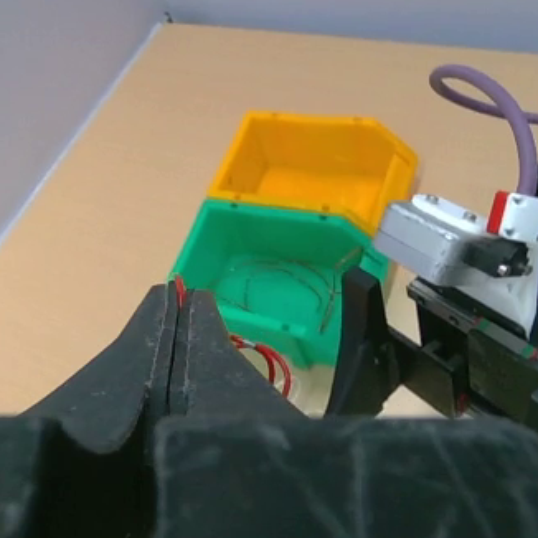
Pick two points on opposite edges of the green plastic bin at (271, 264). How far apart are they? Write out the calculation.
Physical size ~ 12.6 cm
Edge pixels: (245, 337), (309, 214)
Size in the image = sqrt((309 - 245)**2 + (337 - 214)**2) = 139 px
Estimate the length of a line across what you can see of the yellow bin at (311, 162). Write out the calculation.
Physical size ~ 18.5 cm
Edge pixels: (232, 145), (411, 185)
Size in the image = sqrt((411 - 232)**2 + (185 - 145)**2) = 183 px
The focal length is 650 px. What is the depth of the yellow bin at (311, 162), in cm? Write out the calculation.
Depth = focal length * physical size / size in the image = 650 * 18.5 / 183 = 65.7 cm
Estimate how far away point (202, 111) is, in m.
0.833
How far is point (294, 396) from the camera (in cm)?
57.4
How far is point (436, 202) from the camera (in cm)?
27.9
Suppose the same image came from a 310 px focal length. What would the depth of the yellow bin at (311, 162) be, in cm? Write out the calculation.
Depth = focal length * physical size / size in the image = 310 * 18.5 / 183 = 31.3 cm
